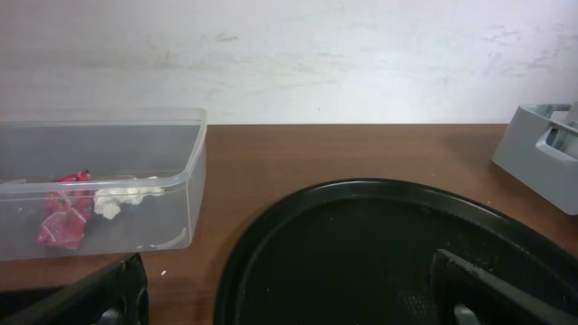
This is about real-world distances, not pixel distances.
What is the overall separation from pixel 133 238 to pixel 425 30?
23.90 inches

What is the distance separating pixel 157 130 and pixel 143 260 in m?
0.18

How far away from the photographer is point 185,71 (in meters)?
0.56

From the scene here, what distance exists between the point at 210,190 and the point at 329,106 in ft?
1.07

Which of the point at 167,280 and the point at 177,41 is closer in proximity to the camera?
the point at 167,280

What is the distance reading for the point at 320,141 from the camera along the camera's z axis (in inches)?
22.30

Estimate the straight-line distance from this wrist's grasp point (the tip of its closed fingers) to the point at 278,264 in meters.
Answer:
0.22

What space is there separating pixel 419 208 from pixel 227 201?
0.26 m

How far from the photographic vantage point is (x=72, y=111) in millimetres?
572

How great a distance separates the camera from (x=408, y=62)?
1.960 ft

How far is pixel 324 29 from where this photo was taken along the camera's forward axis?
54.9 centimetres

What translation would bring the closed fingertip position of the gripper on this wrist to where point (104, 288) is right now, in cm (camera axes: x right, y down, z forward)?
(-4.7, -0.2, -2.1)

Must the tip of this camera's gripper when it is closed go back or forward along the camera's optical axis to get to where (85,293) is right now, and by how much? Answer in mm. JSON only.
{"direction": "back", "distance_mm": 27}

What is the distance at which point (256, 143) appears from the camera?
548mm

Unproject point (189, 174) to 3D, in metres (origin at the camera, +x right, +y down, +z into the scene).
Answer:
(-0.093, 0.011, 0.270)

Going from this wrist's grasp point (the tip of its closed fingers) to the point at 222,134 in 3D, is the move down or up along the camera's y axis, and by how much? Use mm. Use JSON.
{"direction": "up", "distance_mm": 91}

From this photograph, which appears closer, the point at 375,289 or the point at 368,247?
the point at 375,289

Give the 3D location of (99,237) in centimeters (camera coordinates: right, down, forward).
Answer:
(-19.1, 7.5, 29.2)

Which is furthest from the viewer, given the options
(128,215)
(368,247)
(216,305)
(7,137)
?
(7,137)

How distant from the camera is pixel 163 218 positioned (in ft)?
0.94

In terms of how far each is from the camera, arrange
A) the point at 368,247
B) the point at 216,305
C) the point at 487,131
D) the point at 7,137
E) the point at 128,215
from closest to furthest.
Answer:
1. the point at 216,305
2. the point at 128,215
3. the point at 368,247
4. the point at 7,137
5. the point at 487,131

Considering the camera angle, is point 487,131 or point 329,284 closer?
point 329,284

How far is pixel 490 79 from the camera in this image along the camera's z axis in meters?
0.64

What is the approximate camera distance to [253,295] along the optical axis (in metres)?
0.27

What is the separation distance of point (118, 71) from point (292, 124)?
1.144ft

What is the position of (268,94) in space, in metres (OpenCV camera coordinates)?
(-0.044, -0.140, 0.599)

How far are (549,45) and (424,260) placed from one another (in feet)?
2.00
